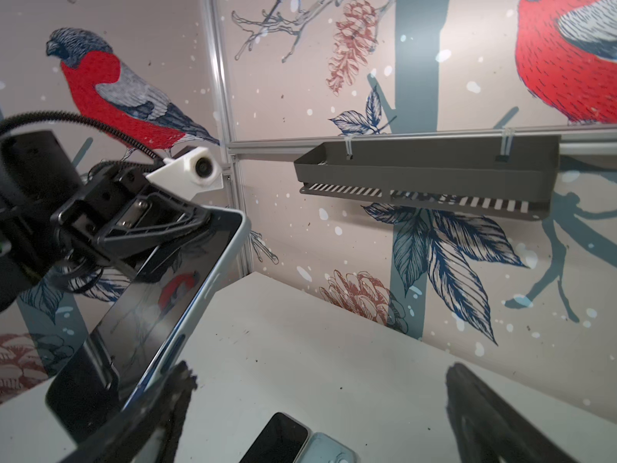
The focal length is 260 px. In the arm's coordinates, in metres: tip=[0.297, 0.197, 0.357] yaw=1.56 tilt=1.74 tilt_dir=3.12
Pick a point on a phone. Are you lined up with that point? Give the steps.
Phone: at (131, 349)
Where the gripper would land if it went straight down: below the image
Offset right in the image ≈ -0.114 m
Offset up in the image ≈ 0.058 m
Image right, in the arm's axes = (cos(yaw), sin(yaw)) = (cos(1.56), sin(1.56)) = (0.011, 1.000)
Image up, in the arm's axes = (-sin(yaw), cos(yaw)) = (-1.000, 0.011)
Move = offset right × image right + offset up × image up = -0.114 × (0.011, 1.000) + 0.058 × (-1.000, 0.011) = (-0.059, -0.113) m
Target = tip + move = (0.297, 0.197) + (-0.059, -0.113) = (0.238, 0.084) m
Length of the move = √((-0.059)² + (-0.113)²) = 0.127 m
Lined up (within 0.02 m)? 0.127 ≥ 0.02, so no
